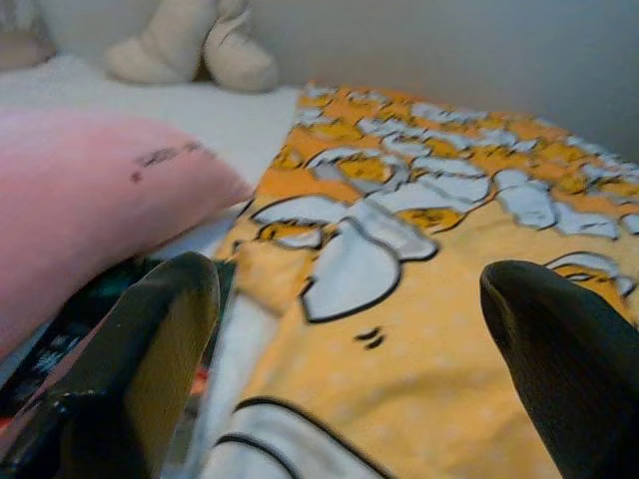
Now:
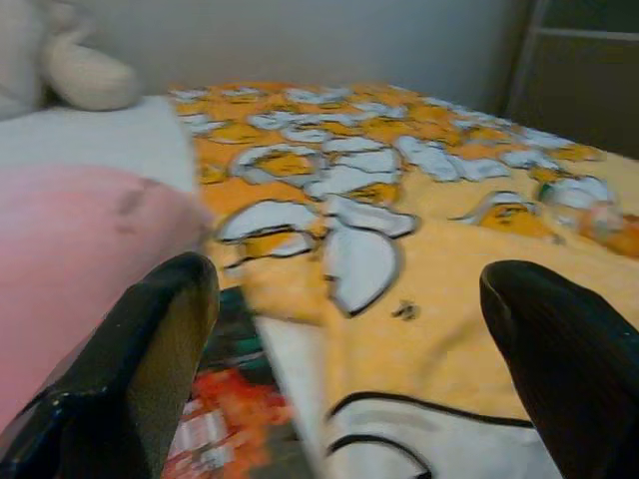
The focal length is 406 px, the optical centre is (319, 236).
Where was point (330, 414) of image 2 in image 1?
[238, 407]
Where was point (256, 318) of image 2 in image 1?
[233, 294]
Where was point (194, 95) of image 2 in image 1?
[324, 92]
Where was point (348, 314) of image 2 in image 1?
[308, 320]
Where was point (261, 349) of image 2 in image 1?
[216, 323]
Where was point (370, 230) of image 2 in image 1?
[383, 246]
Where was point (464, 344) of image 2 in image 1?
[419, 397]
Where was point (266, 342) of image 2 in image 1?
[225, 318]
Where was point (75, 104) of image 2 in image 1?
[217, 82]
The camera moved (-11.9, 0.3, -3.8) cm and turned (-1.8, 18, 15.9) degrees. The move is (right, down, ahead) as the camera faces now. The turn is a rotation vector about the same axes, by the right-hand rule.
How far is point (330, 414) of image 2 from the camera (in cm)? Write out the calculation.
In image 1: (238, 407)
Lens distortion: small
Corrected for the turn = (238, 407) rotated by (1.8, -18, -15.9) degrees = (152, 444)
Shift in x = 152 - 330 = -178 px
Pixels from centre = 152 - 319 = -167 px
Depth = (focal length * move right - pixels from centre * move ahead) / shift = (406 * (-11.9) - (-167) * (-3.8)) / (-178) = (-4831.4 - 634.6) / (-178) = -5466 / (-178) = 30.7 cm
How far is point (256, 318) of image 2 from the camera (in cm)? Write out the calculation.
In image 1: (233, 294)
Lens distortion: small
Corrected for the turn = (233, 294) rotated by (1.8, -18, -15.9) degrees = (109, 330)
Shift in x = 109 - 256 = -147 px
Pixels from centre = 109 - 319 = -210 px
Depth = (focal length * move right - pixels from centre * move ahead) / shift = (406 * (-11.9) - (-210) * (-3.8)) / (-147) = (-4831.4 - 798) / (-147) = -5629.4 / (-147) = 38.3 cm
